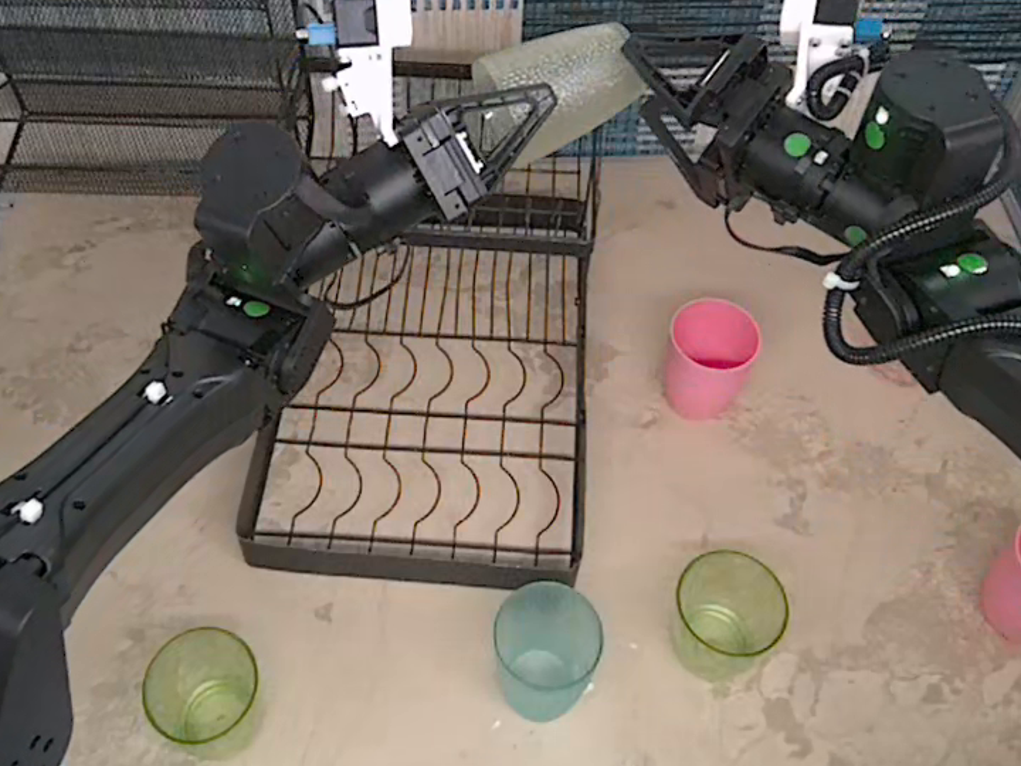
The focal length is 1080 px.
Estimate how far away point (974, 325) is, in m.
0.556
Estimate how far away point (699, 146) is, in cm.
127.1
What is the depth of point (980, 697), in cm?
86.0
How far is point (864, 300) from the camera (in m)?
0.607
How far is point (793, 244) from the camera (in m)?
0.672
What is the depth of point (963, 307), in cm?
56.4
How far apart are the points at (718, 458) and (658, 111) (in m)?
0.400
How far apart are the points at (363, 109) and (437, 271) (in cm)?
48.0
